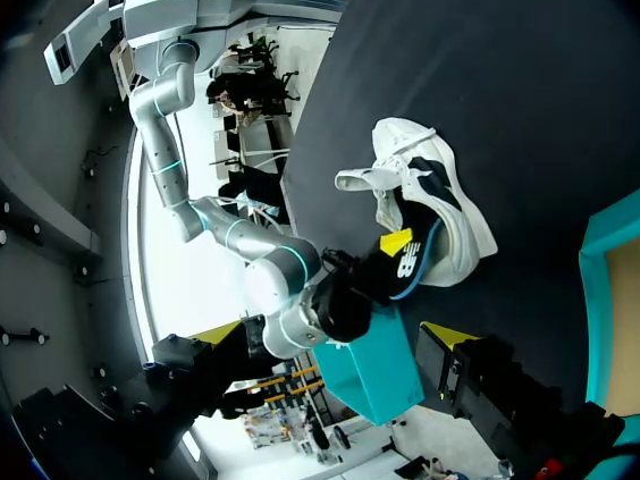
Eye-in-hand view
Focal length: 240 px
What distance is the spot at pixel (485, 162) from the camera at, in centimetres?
25.0
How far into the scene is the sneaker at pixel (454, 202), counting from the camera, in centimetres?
27.1
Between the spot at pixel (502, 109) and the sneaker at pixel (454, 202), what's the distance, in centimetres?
14.5
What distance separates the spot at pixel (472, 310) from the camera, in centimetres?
31.3
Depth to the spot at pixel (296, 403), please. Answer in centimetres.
242.3
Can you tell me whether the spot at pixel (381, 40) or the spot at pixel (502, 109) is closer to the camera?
spot at pixel (502, 109)
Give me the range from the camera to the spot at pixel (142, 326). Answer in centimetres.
222.6
